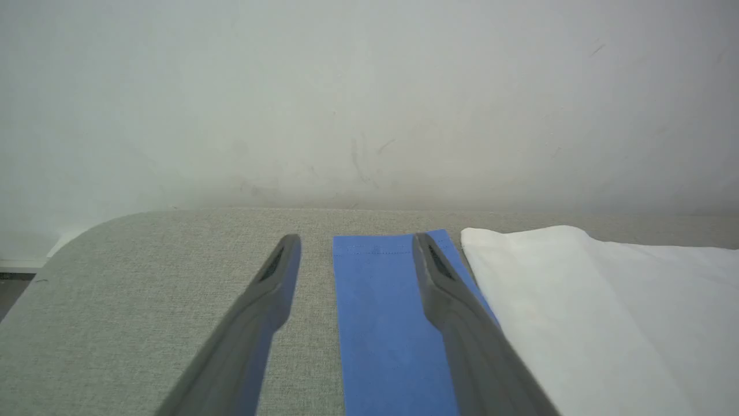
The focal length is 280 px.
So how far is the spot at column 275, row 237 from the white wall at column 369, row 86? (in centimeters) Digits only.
19.2
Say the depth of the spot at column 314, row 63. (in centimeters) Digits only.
28.9
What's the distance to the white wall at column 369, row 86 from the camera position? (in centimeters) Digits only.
30.9
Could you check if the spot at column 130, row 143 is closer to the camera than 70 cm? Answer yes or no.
Yes
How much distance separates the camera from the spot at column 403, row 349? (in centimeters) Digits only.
18.6
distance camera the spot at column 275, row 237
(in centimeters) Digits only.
25.4
